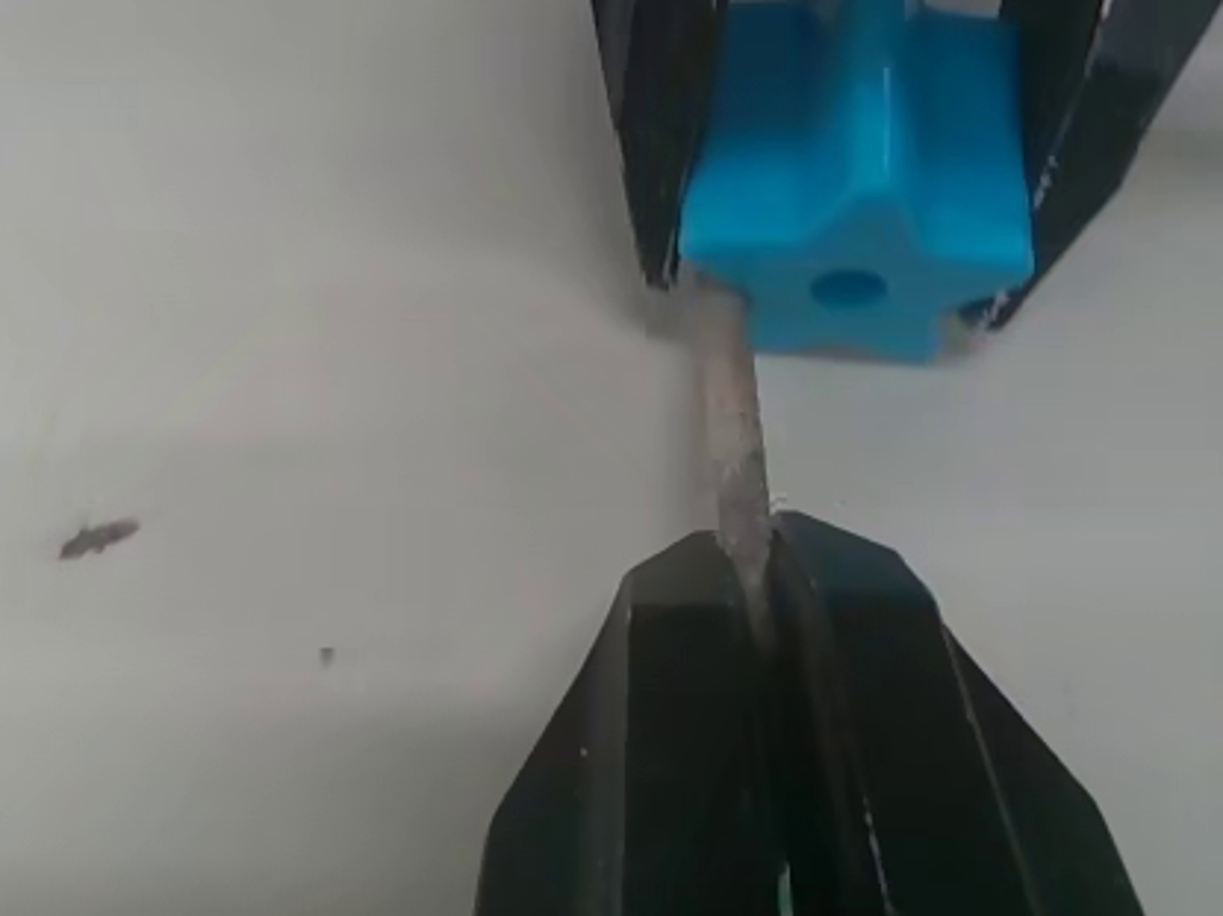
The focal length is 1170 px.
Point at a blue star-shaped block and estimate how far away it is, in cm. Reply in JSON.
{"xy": [853, 151], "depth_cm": 9.5}
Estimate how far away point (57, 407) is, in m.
0.115
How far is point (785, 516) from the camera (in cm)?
9.6
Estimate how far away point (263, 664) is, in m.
0.103
